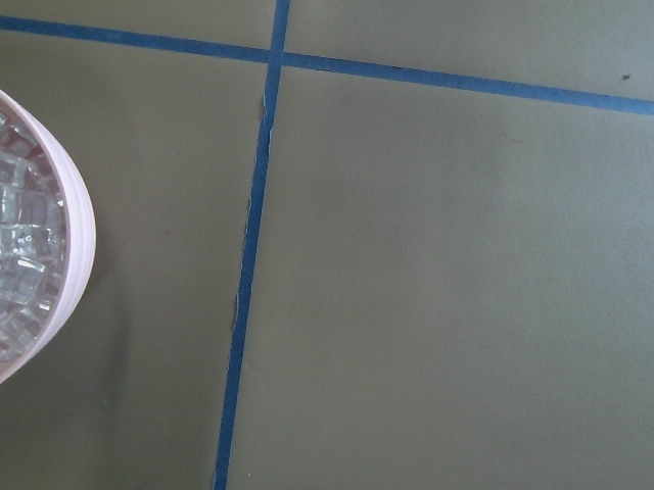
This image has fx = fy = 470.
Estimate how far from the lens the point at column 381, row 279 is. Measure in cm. 35.5
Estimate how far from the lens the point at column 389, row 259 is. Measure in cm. 35.5
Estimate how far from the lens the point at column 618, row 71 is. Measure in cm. 35.3
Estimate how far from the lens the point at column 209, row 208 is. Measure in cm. 35.3
